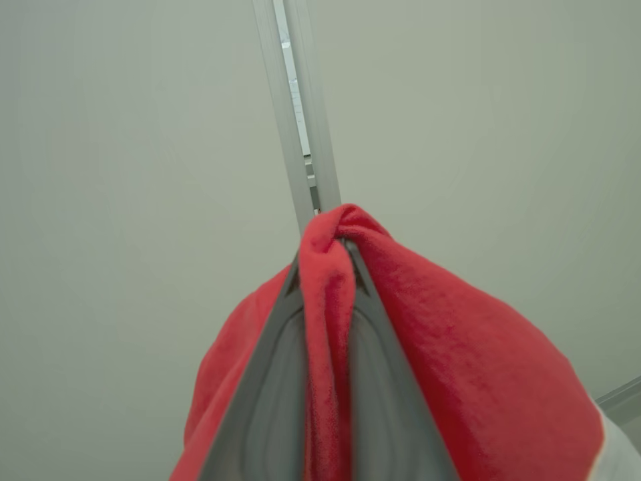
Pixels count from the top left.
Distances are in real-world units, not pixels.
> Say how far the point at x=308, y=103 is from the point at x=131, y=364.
19.6 inches
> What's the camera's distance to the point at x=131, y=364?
19.8 inches
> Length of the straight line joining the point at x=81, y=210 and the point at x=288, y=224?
11.9 inches
